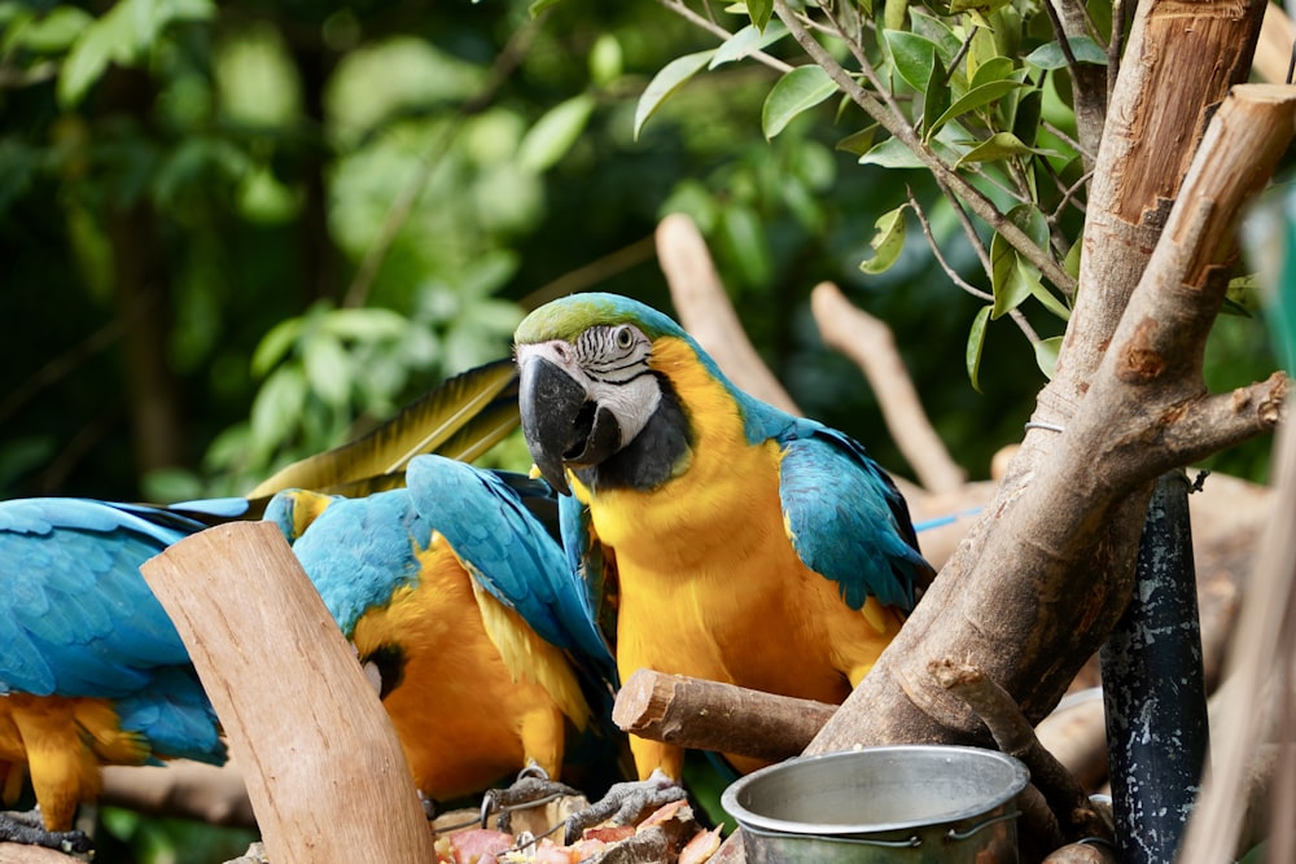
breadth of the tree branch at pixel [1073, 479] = 7.8 centimetres
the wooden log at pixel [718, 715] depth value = 117.0 centimetres
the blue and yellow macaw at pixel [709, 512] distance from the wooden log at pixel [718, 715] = 17.6 centimetres
